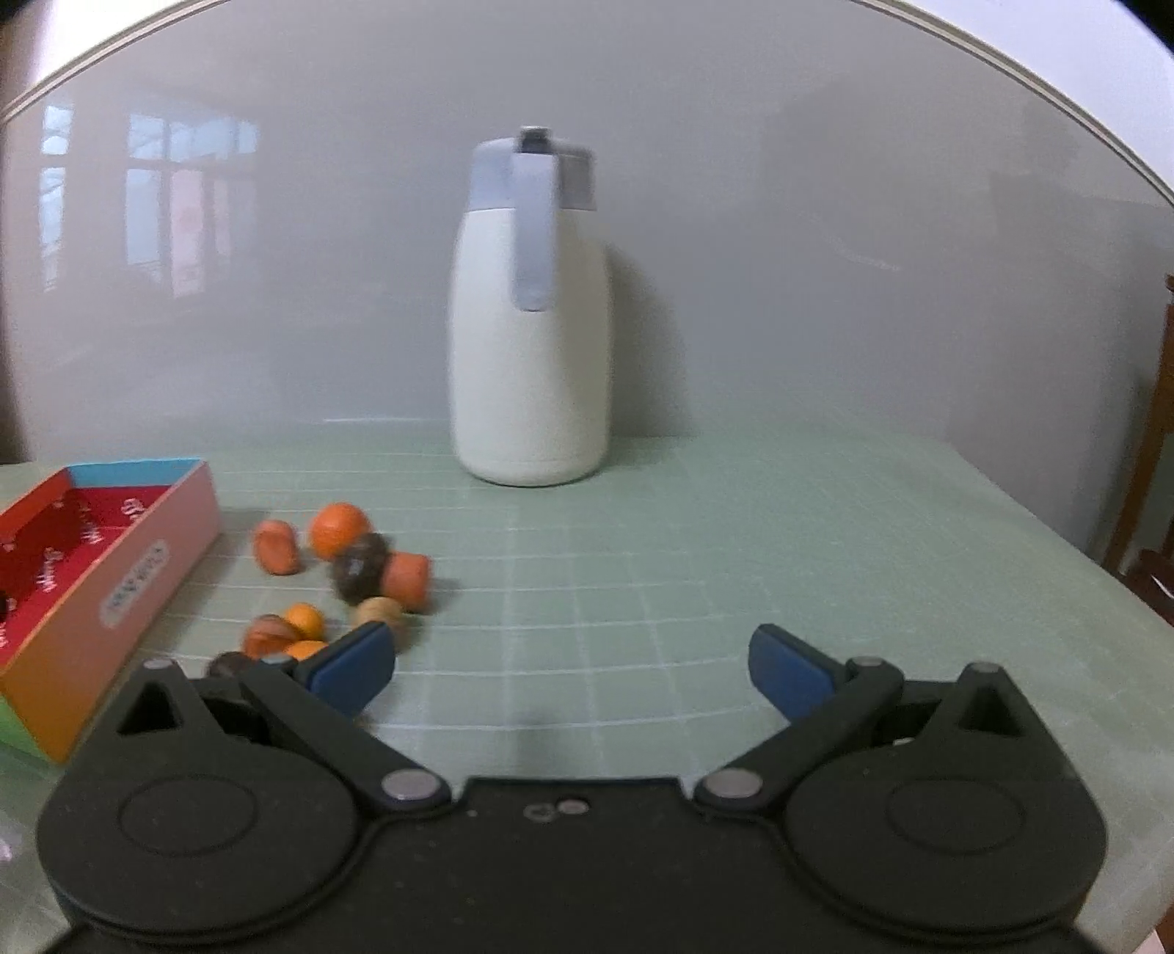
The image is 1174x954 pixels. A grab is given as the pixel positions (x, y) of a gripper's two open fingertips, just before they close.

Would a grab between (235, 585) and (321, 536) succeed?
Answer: Yes

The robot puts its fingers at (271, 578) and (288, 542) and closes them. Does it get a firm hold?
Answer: Yes

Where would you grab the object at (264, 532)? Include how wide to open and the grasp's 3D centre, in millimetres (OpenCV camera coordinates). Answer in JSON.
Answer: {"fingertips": [[231, 564], [331, 553]], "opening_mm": 70, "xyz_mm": [-184, 37, 307]}

